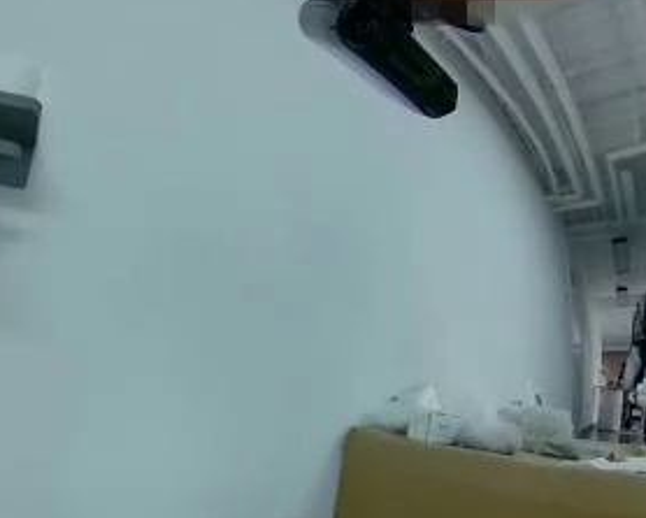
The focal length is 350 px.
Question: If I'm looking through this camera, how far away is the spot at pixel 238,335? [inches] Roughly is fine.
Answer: 26 in

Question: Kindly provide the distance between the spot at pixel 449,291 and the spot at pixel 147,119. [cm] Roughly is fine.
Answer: 105 cm

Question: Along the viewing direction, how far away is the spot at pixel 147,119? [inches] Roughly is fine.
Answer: 25 in

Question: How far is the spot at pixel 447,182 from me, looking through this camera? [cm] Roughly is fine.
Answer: 143 cm

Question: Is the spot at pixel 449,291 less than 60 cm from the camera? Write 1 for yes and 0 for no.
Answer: 0

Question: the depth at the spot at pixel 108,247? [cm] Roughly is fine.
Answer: 52 cm

